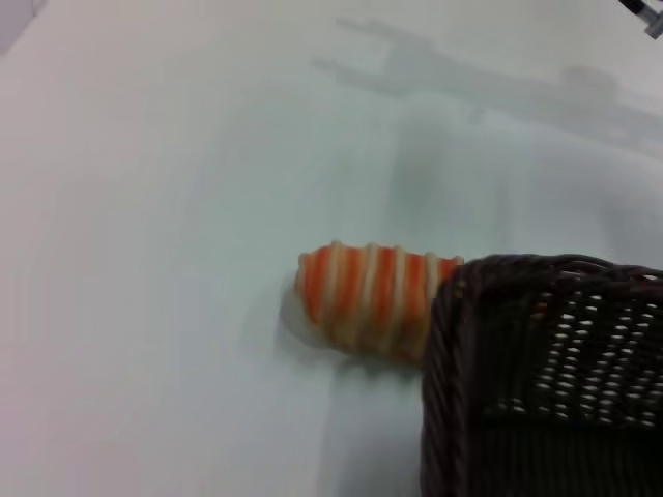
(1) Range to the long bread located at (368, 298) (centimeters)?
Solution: It's roughly 34.9 centimeters from the lens.
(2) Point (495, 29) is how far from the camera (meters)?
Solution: It's 0.589 meters away.
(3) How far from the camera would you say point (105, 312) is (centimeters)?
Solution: Close to 37.4 centimeters.
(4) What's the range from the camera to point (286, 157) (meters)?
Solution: Close to 0.463 meters.
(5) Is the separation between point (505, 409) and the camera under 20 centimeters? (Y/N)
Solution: N
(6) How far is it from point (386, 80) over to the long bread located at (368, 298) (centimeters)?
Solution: I get 24.9 centimeters.
